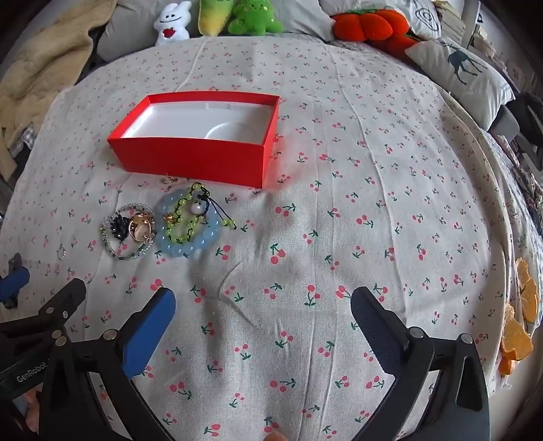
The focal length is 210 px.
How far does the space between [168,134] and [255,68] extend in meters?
0.248

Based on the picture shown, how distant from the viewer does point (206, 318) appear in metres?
0.147

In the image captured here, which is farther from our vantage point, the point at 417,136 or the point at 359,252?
the point at 417,136

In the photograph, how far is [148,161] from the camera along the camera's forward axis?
0.195 m

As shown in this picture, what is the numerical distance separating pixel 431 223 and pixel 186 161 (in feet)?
0.936

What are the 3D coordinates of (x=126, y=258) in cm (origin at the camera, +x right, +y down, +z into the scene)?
(-13.3, 2.9, 16.6)

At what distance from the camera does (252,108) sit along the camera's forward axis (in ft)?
0.689

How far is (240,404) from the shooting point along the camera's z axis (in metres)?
0.113

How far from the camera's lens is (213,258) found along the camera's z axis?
0.173 metres

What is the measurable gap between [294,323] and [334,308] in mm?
34

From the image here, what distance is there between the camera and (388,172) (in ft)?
0.724

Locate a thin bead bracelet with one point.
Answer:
(125,255)

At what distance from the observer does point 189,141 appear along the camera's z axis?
0.165m

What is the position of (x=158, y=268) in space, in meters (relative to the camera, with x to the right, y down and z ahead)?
(-0.096, 0.035, 0.167)

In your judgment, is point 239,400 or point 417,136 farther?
point 417,136

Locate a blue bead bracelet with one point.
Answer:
(183, 249)

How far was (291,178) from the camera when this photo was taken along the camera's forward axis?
0.209 meters

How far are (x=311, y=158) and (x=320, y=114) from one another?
0.098m

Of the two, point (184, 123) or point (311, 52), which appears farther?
point (311, 52)

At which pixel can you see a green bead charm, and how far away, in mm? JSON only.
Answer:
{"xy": [183, 227], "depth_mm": 188}
